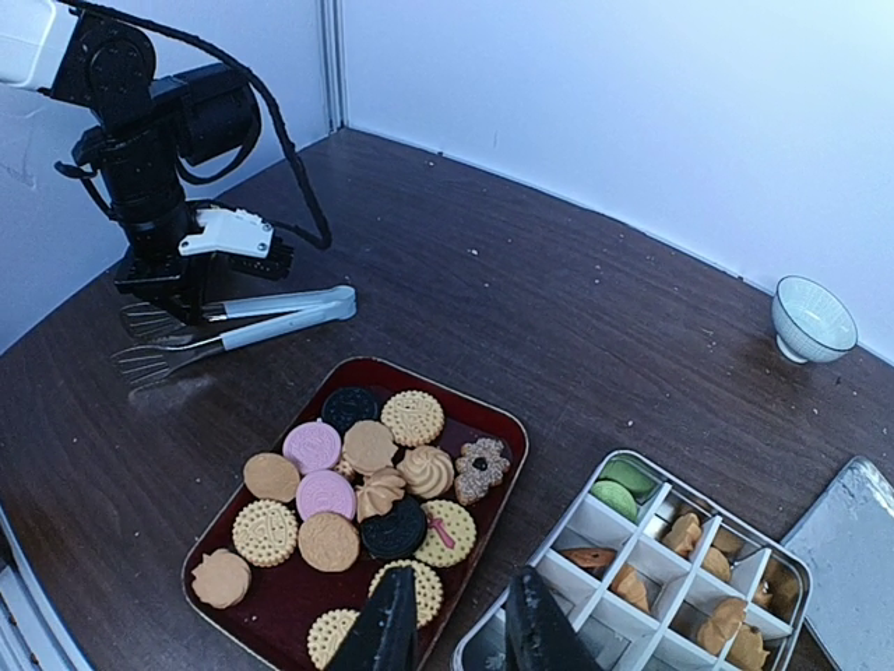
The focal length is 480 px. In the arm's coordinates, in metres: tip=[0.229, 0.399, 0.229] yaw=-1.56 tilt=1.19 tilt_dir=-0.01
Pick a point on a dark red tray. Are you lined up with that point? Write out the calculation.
Dark red tray: pixel (289, 594)
Going straight down, the gripper lands at: (451, 654)
Error right in the image ≈ -0.106 m
Error up in the image ≈ 0.038 m
Image right, in the arm's axes = (cos(yaw), sin(yaw)) = (cos(-1.56), sin(-1.56)) = (0.011, -1.000)
Image up, in the arm's axes = (-sin(yaw), cos(yaw)) = (1.000, 0.011)
Move = error right × image right + error up × image up = -0.106 × (0.011, -1.000) + 0.038 × (1.000, 0.011) = (0.037, 0.106) m
Goal = tip + move = (0.229, 0.399) + (0.037, 0.106) = (0.266, 0.505) m
Length of the move = √(0.037² + 0.106²) = 0.112 m
Lined up (within 0.02 m)? 0.112 ≥ 0.02, so no
